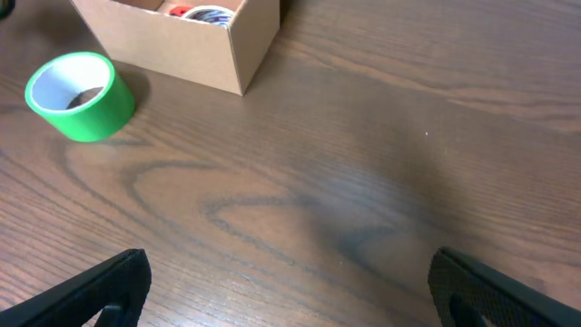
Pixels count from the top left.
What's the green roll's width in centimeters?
Approx. 8.3 centimetres

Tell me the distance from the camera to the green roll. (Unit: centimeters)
Approx. 34.0 centimetres

